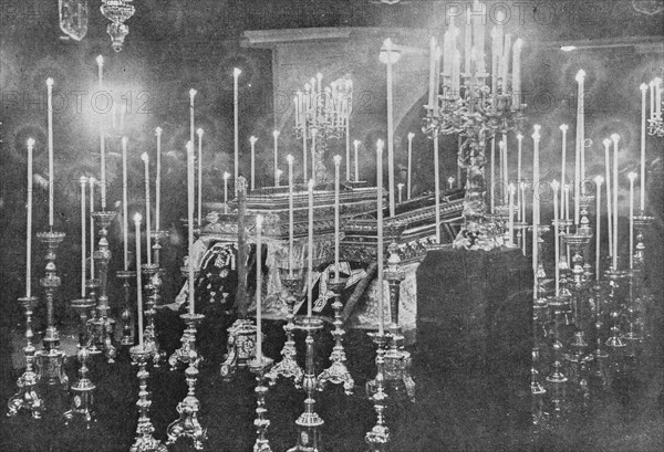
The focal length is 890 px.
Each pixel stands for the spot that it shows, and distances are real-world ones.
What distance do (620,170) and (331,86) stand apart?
2023mm

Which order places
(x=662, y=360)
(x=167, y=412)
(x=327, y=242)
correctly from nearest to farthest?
1. (x=167, y=412)
2. (x=662, y=360)
3. (x=327, y=242)

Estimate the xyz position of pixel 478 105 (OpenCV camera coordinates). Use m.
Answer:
(0.49, -0.40, 2.98)

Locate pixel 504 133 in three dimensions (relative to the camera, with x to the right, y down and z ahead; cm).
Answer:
(60, -32, 311)

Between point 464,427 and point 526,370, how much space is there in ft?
1.17

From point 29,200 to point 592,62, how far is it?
4667mm

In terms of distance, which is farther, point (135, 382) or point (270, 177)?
point (270, 177)

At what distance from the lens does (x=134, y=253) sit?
500 cm

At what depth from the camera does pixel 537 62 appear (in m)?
6.61

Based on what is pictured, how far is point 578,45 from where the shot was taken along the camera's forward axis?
6352 millimetres

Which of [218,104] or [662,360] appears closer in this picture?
[662,360]

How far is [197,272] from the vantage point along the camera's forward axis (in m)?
4.40

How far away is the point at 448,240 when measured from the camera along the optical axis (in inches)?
183

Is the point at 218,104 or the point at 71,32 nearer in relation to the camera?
the point at 71,32

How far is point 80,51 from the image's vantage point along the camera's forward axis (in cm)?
504

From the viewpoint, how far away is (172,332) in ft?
13.0

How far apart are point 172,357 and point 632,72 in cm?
420

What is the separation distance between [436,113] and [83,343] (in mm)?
1521

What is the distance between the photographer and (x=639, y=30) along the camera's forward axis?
583 cm

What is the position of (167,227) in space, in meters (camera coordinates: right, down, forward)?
(-1.02, 0.01, 5.52)

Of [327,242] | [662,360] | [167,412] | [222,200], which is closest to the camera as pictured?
[167,412]

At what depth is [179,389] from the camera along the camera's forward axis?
3166mm

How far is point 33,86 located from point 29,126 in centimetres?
21
